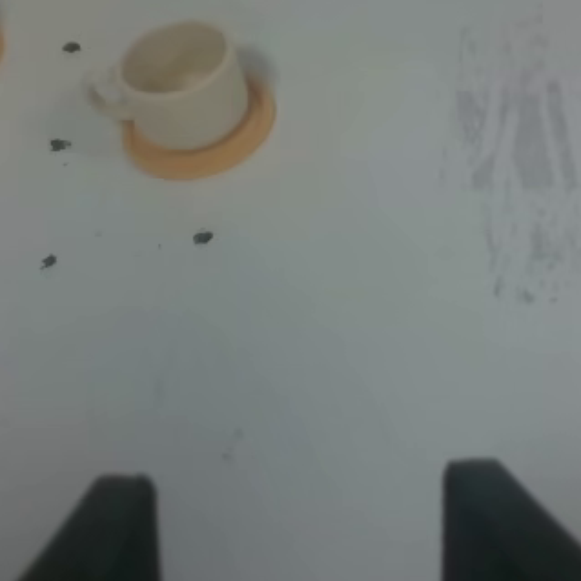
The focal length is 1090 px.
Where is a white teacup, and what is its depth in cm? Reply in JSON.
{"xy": [181, 82], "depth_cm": 52.2}
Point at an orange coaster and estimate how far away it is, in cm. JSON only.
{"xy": [161, 163], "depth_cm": 50.6}
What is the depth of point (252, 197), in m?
0.488
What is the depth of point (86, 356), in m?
0.449
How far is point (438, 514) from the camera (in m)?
0.373
